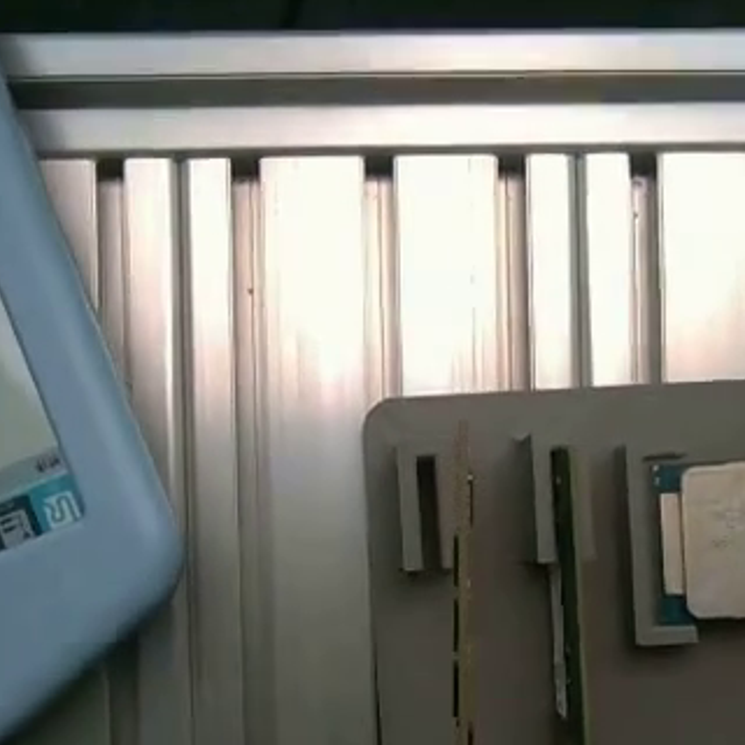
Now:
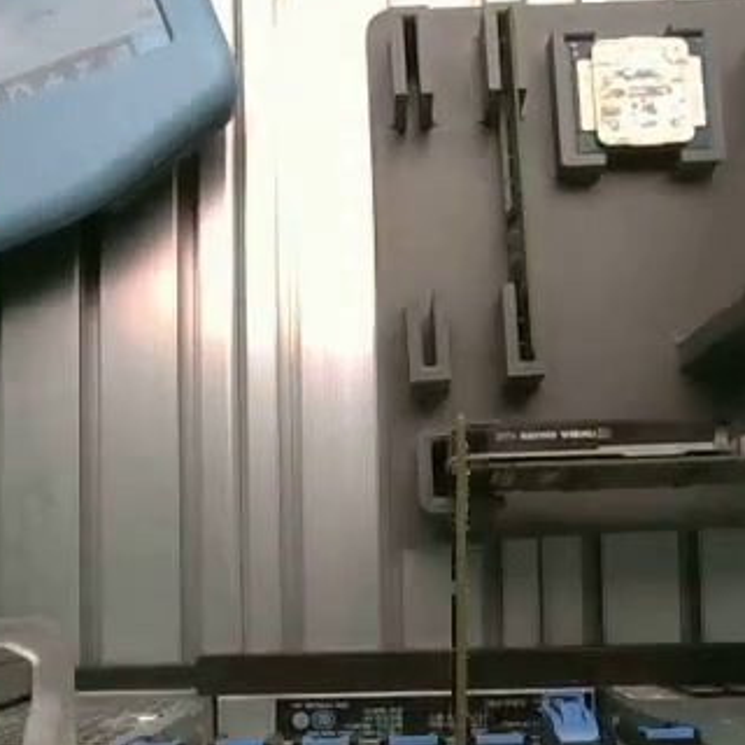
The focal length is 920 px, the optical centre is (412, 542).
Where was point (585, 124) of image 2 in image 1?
[670, 585]
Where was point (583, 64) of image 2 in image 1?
[669, 499]
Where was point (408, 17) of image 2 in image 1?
[425, 455]
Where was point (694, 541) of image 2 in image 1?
out of view
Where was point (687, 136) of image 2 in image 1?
out of view
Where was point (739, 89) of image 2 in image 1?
out of view
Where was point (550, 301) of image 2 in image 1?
out of view
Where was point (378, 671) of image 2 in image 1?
out of view
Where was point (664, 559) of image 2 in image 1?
out of view
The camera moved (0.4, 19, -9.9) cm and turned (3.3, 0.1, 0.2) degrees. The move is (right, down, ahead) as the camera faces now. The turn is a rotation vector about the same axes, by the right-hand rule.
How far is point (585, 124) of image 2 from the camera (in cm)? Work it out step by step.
Same point in image 1: (670, 585)
Lens distortion: small
Without the rotation = (670, 585) rotated by (-3.3, -0.1, -0.2) degrees = (670, 637)
Disparity in y = 637 − 124 = 513 px
Pixels from centre = 637 − 542 = 95 px
Depth = (focal length × move down − pixels from centre × move ahead) / disparity = (920 × 19 − 95 × (-9.9)) / 513 = (17480 − (-940.5)) / 513 = 18420.5 / 513 = 35.9 cm
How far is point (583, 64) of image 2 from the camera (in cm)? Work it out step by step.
Same point in image 1: (669, 499)
Lens distortion: small
Without the rotation = (669, 499) rotated by (-3.3, -0.1, -0.2) degrees = (667, 551)
Disparity in y = 551 − 64 = 487 px
Pixels from centre = 551 − 542 = 9 px
Depth = (focal length × move down − pixels from centre × move ahead) / disparity = (920 × 19 − 9 × (-9.9)) / 487 = (17480 − (-89.1)) / 487 = 17569.1 / 487 = 36.1 cm
